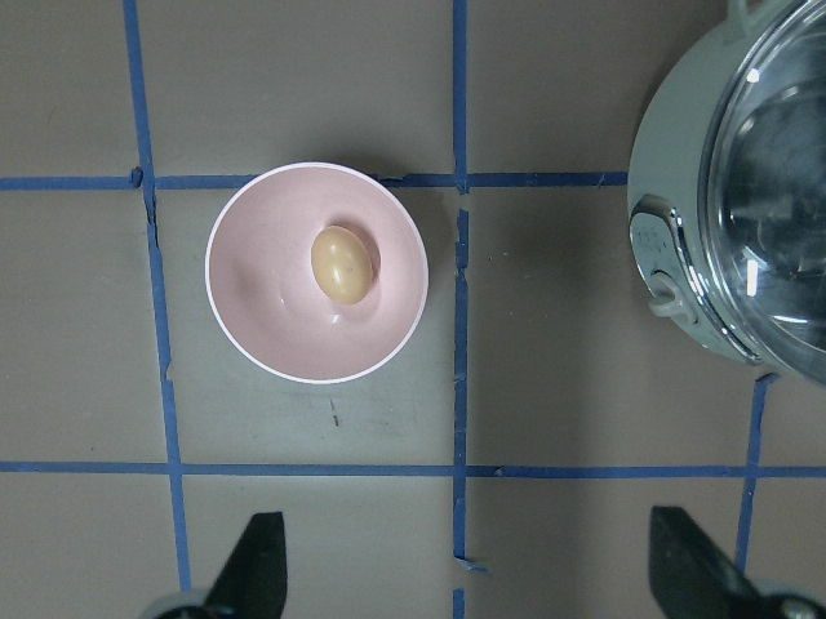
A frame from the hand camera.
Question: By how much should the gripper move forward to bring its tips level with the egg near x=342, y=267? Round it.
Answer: Roughly 27 cm

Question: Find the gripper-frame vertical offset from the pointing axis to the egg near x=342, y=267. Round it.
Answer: Up by 6 cm

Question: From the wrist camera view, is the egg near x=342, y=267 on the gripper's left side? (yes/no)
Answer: Yes

